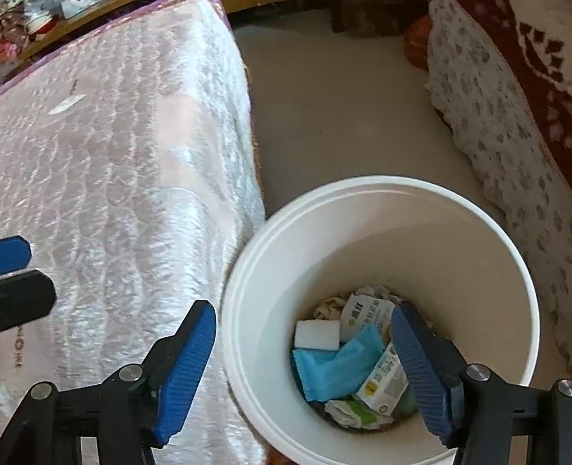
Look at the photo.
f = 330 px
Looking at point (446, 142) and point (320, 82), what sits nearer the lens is point (446, 142).
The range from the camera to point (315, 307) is 18 inches.
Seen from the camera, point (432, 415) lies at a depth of 3 inches.
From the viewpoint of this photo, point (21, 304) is 4 inches away.
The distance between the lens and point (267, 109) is 39 inches.
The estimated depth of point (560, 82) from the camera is 12 inches.
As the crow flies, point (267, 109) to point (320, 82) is 9 inches.
